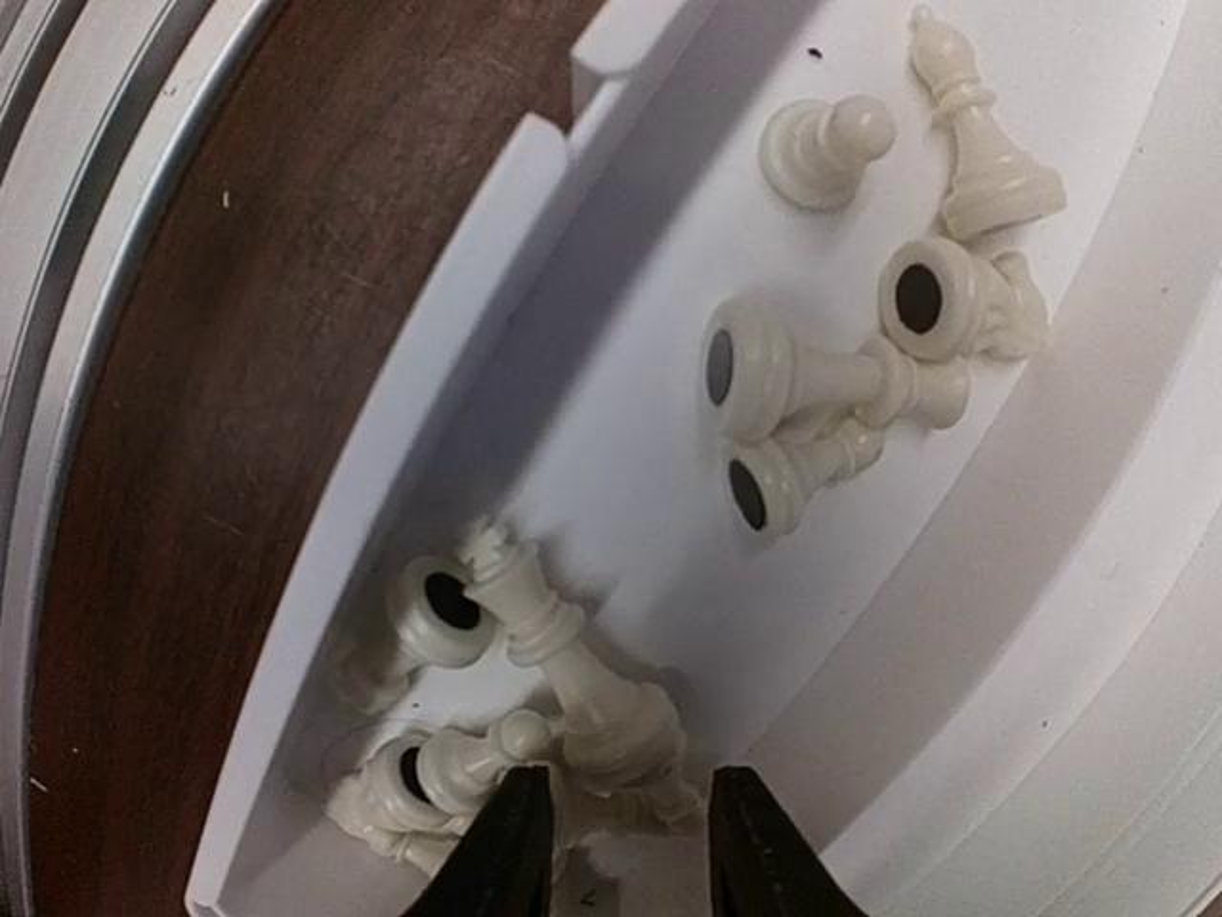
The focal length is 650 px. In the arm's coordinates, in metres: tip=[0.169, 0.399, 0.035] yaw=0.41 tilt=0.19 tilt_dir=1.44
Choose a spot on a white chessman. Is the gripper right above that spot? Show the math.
White chessman: at (625, 744)
Spot straight below the gripper: (629, 788)
Offset right in the image ≈ -0.001 m
Offset up in the image ≈ 0.010 m
Image right, in the arm's axes = (cos(yaw), sin(yaw)) = (cos(0.41), sin(0.41)) = (0.917, 0.399)
Image up, in the arm's axes = (-sin(yaw), cos(yaw)) = (-0.399, 0.917)
Move = offset right × image right + offset up × image up = -0.001 × (0.917, 0.399) + 0.010 × (-0.399, 0.917) = (-0.005, 0.009) m
New position = tip + move = (0.169, 0.399) + (-0.005, 0.009) = (0.164, 0.408) m
Distance to move = √((-0.005)² + 0.009²) = 0.010 m
Lined up (within 0.02 m)? 0.010 < 0.02, so yes
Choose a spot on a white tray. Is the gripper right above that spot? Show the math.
White tray: at (927, 663)
Spot straight below the gripper: (629, 788)
Offset right in the image ≈ 0.045 m
Offset up in the image ≈ 0.022 m
Image right, in the arm's axes = (cos(yaw), sin(yaw)) = (cos(0.41), sin(0.41)) = (0.917, 0.399)
Image up, in the arm's axes = (-sin(yaw), cos(yaw)) = (-0.399, 0.917)
Move = offset right × image right + offset up × image up = 0.045 × (0.917, 0.399) + 0.022 × (-0.399, 0.917) = (0.032, 0.038) m
New position = tip + move = (0.169, 0.399) + (0.032, 0.038) = (0.201, 0.437) m
Distance to move = √(0.032² + 0.038²) = 0.050 m
Lined up (within 0.02 m)? 0.050 ≥ 0.02, so no
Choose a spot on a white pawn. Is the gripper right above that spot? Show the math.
White pawn: at (816, 148)
Spot straight below the gripper: (629, 788)
Offset right in the image ≈ 0.028 m
Offset up in the image ≈ 0.097 m
Image right, in the arm's axes = (cos(yaw), sin(yaw)) = (cos(0.41), sin(0.41)) = (0.917, 0.399)
Image up, in the arm's axes = (-sin(yaw), cos(yaw)) = (-0.399, 0.917)
Move = offset right × image right + offset up × image up = 0.028 × (0.917, 0.399) + 0.097 × (-0.399, 0.917) = (-0.013, 0.100) m
New position = tip + move = (0.169, 0.399) + (-0.013, 0.100) = (0.156, 0.499) m
Distance to move = √((-0.013)² + 0.100²) = 0.101 m
Lined up (within 0.02 m)? 0.101 ≥ 0.02, so no
